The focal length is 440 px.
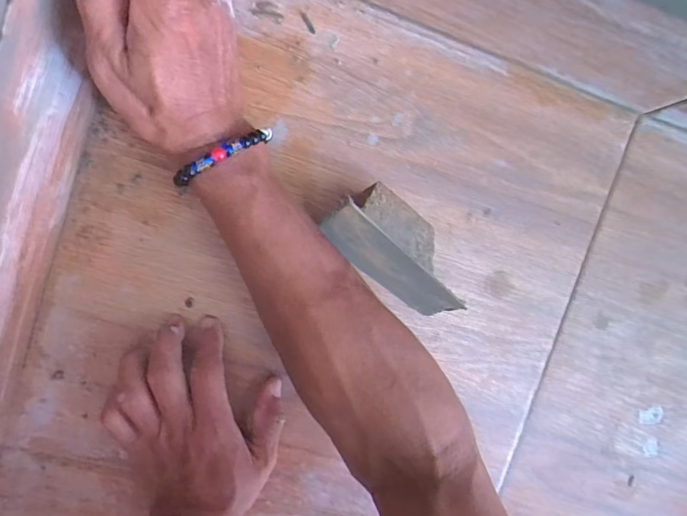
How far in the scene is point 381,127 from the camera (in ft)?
1.05

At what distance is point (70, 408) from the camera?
1.029 feet

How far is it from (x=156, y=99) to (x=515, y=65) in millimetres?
251

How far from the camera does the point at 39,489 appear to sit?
318mm

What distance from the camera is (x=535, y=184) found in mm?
331

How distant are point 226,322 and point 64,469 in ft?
0.52

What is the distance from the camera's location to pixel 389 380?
247 mm

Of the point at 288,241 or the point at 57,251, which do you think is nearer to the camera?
the point at 288,241

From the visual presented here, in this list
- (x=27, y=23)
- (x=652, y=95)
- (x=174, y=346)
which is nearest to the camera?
(x=27, y=23)

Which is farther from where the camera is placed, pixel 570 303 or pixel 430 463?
pixel 570 303

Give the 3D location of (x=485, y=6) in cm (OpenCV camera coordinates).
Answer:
(8.9, -15.7, 27.3)

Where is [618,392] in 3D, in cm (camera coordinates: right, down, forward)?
(22.8, 11.1, 36.1)

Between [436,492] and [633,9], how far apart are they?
0.938ft

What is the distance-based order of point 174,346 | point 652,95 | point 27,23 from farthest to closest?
point 652,95 → point 174,346 → point 27,23

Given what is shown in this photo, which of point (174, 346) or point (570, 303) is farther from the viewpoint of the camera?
point (570, 303)

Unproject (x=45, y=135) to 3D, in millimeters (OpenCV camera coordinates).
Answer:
(-171, -70, 249)

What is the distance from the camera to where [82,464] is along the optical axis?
1.048ft

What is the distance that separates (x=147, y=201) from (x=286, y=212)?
0.11m

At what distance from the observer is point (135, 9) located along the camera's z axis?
202 mm

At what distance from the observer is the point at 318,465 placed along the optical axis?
0.34 m

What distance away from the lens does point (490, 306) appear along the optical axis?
1.124ft

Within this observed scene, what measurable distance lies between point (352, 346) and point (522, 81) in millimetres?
235

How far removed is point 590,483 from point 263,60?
1.405 ft
